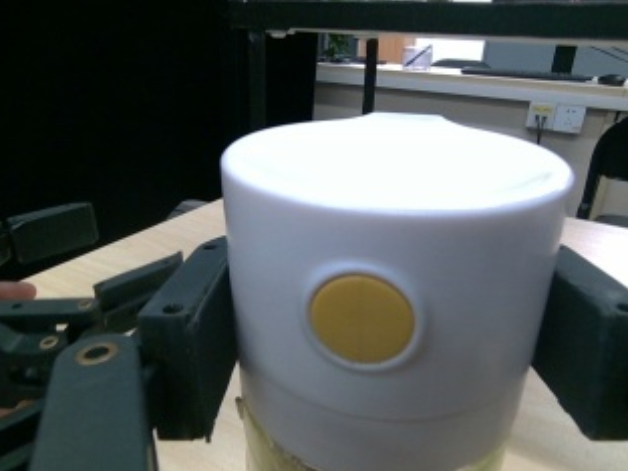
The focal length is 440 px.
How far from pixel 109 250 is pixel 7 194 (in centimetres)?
95.9

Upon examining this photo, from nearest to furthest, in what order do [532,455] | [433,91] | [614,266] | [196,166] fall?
[532,455]
[614,266]
[433,91]
[196,166]

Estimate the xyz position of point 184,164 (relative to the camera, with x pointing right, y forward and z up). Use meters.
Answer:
(-0.476, 1.641, 0.264)

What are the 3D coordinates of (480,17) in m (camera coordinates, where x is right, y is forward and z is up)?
(0.083, 0.212, 0.109)

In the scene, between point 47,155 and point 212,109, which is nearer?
point 47,155

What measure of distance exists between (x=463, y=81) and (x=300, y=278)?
5.243 feet

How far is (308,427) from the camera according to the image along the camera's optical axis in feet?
0.24

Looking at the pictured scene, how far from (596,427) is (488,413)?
0.02 meters

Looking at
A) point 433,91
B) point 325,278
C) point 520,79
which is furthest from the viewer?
point 433,91

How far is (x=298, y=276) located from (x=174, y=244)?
0.41m

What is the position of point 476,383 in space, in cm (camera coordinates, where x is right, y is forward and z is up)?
(2.6, 6.8, -2.3)

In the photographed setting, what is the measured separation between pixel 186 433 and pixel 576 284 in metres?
0.07

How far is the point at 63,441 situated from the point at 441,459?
56 mm

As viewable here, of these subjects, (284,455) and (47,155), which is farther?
(47,155)

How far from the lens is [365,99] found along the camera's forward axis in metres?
0.46

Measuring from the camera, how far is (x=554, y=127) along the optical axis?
1.38 meters

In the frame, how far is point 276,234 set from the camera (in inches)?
2.49

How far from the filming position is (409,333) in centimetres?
6.1

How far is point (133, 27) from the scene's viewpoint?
1.32 metres

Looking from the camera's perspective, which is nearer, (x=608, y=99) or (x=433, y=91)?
(x=608, y=99)

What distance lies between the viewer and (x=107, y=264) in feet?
1.34

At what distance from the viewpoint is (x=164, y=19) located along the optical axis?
139.7 cm

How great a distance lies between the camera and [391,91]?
1.62 meters
